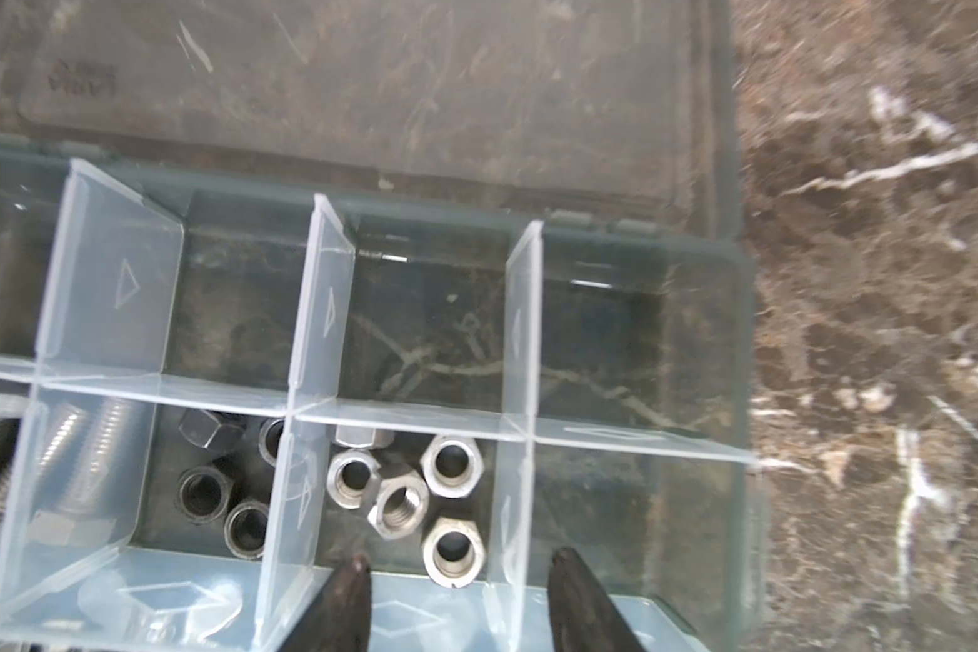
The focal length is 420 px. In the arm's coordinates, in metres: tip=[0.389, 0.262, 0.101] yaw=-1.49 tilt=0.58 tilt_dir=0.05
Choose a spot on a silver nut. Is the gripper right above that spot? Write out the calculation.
Silver nut: at (450, 464)
Going straight down, the gripper lands at: (453, 493)
Error right in the image ≈ 0.000 m
Error up in the image ≈ 0.009 m
Image right, in the arm's axes = (cos(yaw), sin(yaw)) = (cos(-1.49), sin(-1.49)) = (0.081, -0.997)
Image up, in the arm's axes = (-sin(yaw), cos(yaw)) = (0.997, 0.081)
Move = error right * image right + error up * image up = 0.000 * (0.081, -0.997) + 0.009 * (0.997, 0.081) = (0.009, 0.001) m
Goal = tip + move = (0.389, 0.262) + (0.009, 0.001) = (0.398, 0.263) m
Length of the move = sqrt(0.009^2 + 0.001^2) = 0.009 m
Lined up (within 0.02 m)? 0.009 < 0.02, so yes
